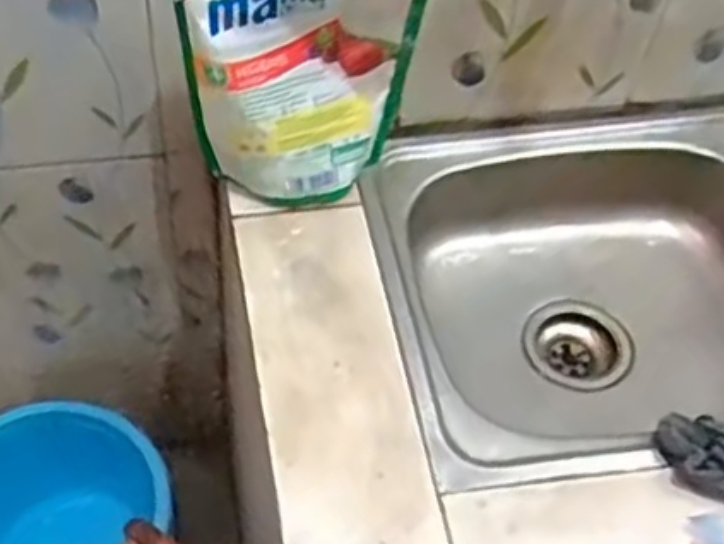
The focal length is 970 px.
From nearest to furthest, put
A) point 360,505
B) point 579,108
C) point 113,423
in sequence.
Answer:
1. point 360,505
2. point 579,108
3. point 113,423

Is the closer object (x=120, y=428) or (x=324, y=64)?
(x=324, y=64)

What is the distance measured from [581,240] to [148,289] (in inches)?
20.11

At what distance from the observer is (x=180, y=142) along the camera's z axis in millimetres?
992

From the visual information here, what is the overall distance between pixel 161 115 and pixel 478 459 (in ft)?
1.490

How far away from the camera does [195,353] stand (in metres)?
1.291

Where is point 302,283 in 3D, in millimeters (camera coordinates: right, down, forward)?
(-57, 11, 896)

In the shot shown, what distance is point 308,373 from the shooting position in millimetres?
846

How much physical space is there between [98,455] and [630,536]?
684 millimetres

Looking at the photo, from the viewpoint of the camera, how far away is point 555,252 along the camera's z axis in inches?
42.56

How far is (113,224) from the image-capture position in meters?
1.079

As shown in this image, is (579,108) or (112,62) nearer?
(112,62)

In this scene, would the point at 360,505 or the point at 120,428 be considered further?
the point at 120,428

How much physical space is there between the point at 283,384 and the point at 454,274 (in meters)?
0.261

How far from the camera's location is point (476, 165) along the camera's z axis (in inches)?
42.27

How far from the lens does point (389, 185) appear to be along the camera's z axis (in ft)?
3.260

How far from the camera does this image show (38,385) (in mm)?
1278

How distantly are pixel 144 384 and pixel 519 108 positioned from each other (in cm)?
61.9

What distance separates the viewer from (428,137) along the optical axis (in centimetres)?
103.1

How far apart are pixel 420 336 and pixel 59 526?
0.576m

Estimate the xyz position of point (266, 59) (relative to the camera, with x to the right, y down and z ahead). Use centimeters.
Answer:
(-8.6, -18.6, 85.8)

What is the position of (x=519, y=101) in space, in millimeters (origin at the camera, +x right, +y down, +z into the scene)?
(158, -174, 1043)

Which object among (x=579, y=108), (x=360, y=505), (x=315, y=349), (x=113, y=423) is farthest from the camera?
(x=113, y=423)
